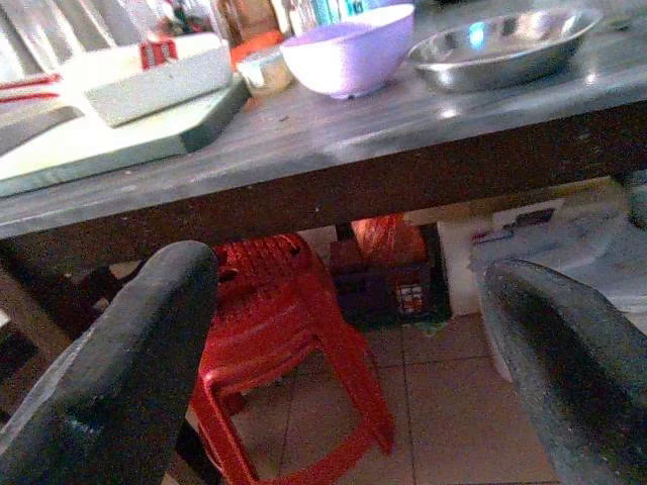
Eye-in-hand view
**Question:** the depth at the lilac bowl at 349,47 (inches)? Digits only.
**Answer:** 13.8

**Question:** Is the point at 501,81 located more distant from the camera compared to the point at 217,425?
**Answer:** no

**Question:** which is nearer, the point at 218,68 or the point at 580,234
**Answer:** point at 218,68

**Question:** From the camera, how far is the point at 498,308 (inches)? Digits only.
**Answer:** 3.8

